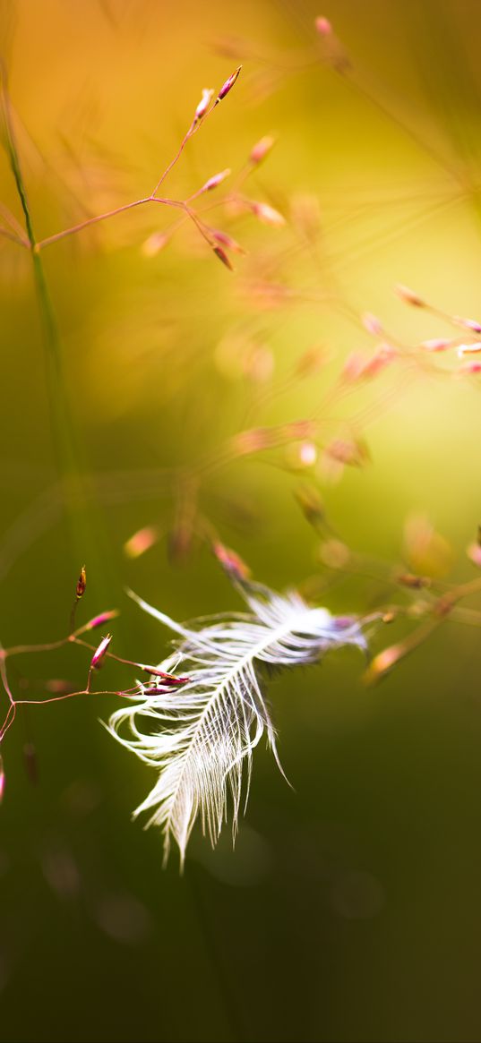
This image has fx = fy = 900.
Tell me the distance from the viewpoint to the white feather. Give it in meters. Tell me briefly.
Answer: About 0.082 m from the camera.
